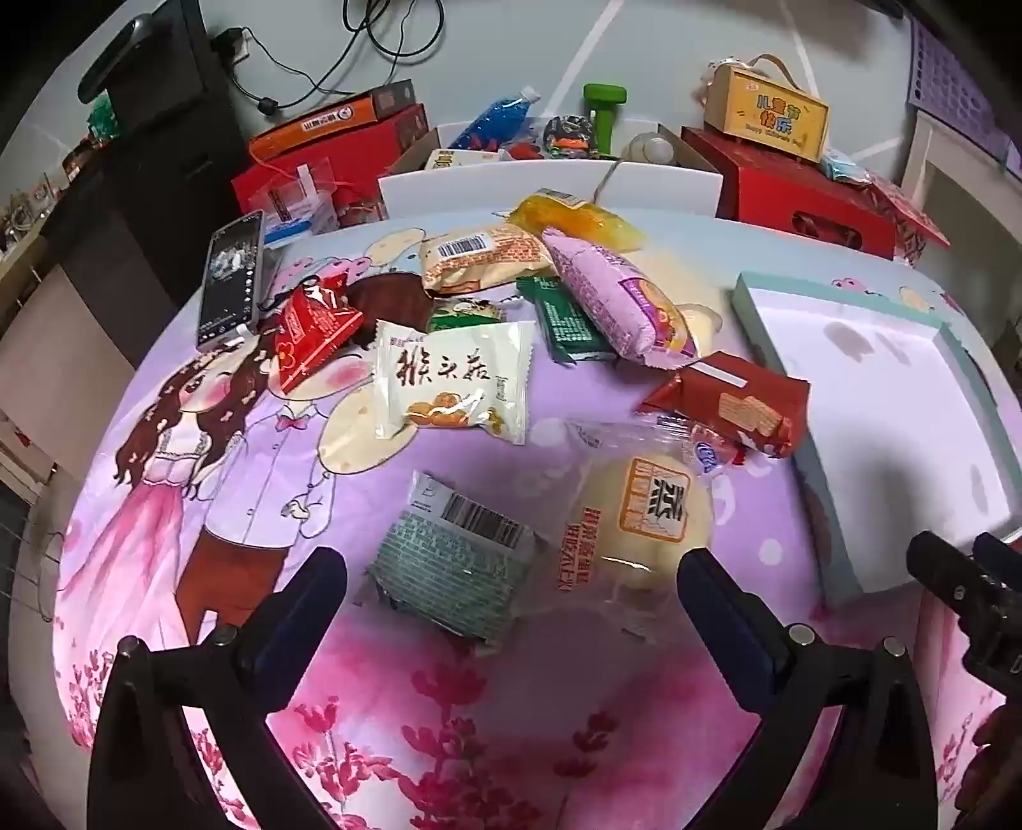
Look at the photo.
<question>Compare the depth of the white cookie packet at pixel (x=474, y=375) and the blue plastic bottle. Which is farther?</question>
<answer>the blue plastic bottle</answer>
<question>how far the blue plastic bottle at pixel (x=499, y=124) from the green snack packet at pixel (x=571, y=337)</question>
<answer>531 mm</answer>
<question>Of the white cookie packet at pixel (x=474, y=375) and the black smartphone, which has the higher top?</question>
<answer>the black smartphone</answer>
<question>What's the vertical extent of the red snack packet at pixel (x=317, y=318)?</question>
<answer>41 mm</answer>
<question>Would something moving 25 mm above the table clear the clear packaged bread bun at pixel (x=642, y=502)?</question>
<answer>no</answer>
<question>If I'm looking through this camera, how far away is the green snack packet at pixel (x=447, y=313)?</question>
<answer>239 mm</answer>
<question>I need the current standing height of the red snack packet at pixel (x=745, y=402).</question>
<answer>50 mm</answer>
